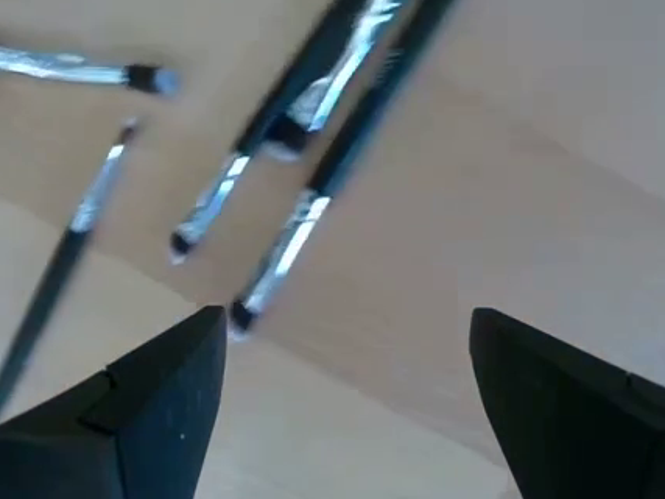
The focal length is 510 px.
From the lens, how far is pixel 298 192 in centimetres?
14.8

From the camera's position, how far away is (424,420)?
16.7 centimetres

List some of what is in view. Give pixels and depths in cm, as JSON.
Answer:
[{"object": "brushes", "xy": [301, 114], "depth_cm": 13.8}]

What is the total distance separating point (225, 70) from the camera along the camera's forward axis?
5.48 inches

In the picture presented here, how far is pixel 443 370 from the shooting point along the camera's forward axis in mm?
162

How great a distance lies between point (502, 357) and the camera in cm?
9.4

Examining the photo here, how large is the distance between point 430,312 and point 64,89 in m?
0.128

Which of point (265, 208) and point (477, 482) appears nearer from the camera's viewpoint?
point (265, 208)

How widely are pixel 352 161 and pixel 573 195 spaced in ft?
0.203

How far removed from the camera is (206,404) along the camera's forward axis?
3.54 inches

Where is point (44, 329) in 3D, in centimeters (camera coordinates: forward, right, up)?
(16.7, -9.8, -2.7)

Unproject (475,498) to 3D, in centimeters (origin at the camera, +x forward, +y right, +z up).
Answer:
(17.5, 4.8, -8.4)

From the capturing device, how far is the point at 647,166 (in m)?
0.140

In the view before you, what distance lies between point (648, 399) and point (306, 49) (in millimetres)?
110

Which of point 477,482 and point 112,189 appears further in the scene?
point 477,482

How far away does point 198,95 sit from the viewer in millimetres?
142

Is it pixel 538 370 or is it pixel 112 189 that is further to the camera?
pixel 112 189

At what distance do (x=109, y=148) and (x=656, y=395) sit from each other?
14.4cm
